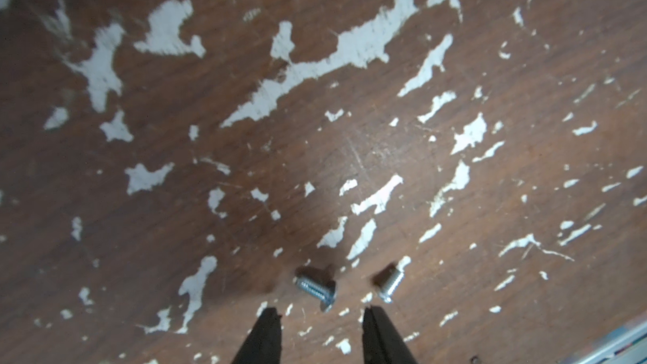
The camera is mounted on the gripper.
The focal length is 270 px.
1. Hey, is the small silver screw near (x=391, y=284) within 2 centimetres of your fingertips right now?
no
